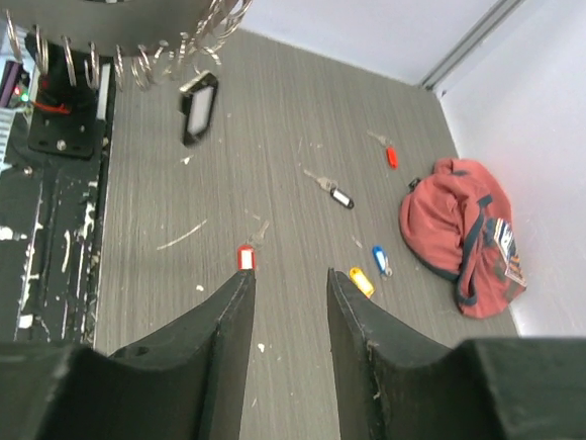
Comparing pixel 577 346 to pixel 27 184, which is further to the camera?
pixel 27 184

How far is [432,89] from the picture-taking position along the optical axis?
100.0cm

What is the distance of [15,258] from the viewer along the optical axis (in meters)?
0.418

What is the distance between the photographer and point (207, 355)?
0.246 ft

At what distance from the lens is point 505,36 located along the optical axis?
839 millimetres

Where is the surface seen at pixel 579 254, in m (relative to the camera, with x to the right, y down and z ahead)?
(0.491, 0.059, 0.668)

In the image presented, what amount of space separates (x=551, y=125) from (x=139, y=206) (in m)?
0.732

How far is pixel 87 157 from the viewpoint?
50.1 cm

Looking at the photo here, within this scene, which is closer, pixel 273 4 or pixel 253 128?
pixel 253 128

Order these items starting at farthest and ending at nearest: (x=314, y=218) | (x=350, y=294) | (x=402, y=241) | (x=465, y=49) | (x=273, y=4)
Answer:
(x=465, y=49) > (x=273, y=4) > (x=402, y=241) > (x=314, y=218) > (x=350, y=294)

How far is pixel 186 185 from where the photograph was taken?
552mm

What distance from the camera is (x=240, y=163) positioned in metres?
0.612

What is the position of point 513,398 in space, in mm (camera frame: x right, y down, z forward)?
(18, 14, 31)

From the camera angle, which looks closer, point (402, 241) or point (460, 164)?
point (402, 241)

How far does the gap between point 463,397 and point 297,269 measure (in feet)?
1.760

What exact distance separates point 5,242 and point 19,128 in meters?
0.148

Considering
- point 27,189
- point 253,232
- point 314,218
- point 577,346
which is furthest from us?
point 314,218

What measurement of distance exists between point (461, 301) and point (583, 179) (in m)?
0.300

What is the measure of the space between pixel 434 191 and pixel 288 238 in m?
0.306

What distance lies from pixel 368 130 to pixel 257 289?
0.424 meters

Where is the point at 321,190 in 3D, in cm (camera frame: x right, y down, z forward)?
(4.8, -4.8, 66.1)

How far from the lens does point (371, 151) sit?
764 millimetres

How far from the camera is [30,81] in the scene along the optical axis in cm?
52.0
